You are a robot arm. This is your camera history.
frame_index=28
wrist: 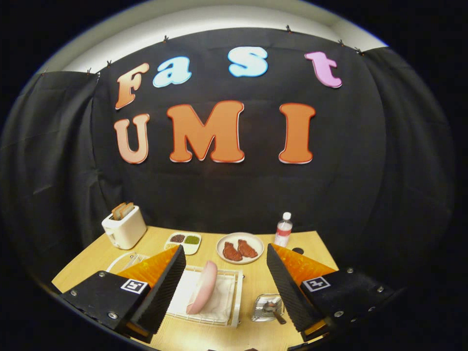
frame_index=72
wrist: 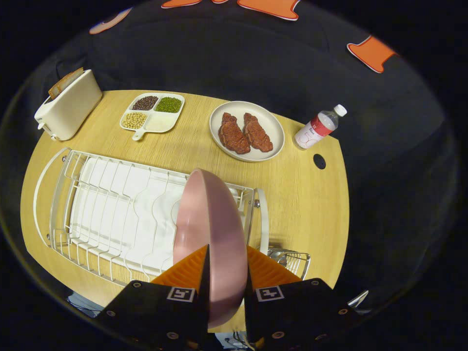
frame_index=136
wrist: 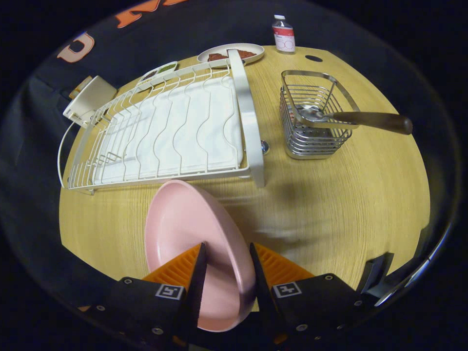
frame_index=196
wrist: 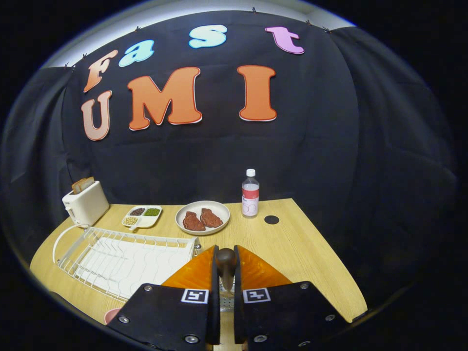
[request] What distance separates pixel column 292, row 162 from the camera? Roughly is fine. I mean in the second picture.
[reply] 0.40 metres
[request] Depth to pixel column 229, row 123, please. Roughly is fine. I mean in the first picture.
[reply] 0.64 metres
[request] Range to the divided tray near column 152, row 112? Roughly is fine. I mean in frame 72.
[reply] 0.33 metres
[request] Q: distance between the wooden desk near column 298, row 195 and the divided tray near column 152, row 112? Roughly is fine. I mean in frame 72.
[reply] 0.43 metres
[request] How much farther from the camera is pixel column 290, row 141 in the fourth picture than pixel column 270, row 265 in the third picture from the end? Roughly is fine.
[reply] 0.52 metres
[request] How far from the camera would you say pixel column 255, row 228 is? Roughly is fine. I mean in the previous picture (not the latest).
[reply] 0.19 metres
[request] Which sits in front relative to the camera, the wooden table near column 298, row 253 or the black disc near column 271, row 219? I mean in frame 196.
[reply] The wooden table
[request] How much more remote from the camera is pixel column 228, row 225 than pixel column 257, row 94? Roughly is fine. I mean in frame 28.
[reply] 0.18 metres
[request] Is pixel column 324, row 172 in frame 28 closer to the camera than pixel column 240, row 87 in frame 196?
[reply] No
